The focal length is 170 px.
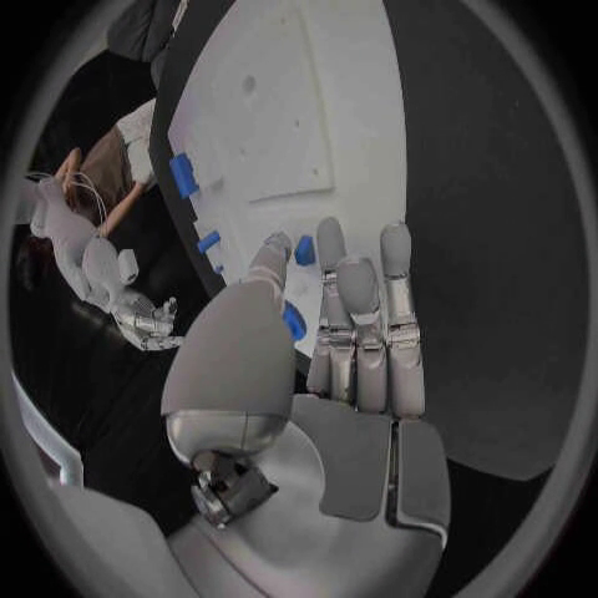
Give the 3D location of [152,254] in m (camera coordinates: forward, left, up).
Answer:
(0.723, 0.845, 0.202)

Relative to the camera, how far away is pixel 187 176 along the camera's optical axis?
206mm

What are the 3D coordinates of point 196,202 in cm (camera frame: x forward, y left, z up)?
(27.0, 20.5, 15.1)

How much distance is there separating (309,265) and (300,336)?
105 mm

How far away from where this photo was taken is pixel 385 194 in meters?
0.091

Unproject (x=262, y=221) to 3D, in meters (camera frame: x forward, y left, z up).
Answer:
(0.175, 0.043, 0.069)

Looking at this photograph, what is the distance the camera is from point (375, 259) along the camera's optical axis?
119 millimetres

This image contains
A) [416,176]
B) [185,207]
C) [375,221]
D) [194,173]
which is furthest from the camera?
[185,207]

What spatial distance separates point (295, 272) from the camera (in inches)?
7.39

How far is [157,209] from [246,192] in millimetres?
929

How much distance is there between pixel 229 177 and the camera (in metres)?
0.167

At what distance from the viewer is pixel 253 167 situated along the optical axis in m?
0.135

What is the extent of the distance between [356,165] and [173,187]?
0.516 m

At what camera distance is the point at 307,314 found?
0.724 ft

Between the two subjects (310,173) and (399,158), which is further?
(310,173)

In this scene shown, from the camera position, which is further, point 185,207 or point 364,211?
point 185,207

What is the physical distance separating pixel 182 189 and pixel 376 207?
28.8 cm

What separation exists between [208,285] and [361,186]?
638 mm

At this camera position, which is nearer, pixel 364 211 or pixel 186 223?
pixel 364 211

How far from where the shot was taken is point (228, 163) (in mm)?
154

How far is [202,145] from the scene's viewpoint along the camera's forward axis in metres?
0.155

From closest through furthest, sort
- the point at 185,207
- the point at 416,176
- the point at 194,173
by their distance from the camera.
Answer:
the point at 416,176
the point at 194,173
the point at 185,207
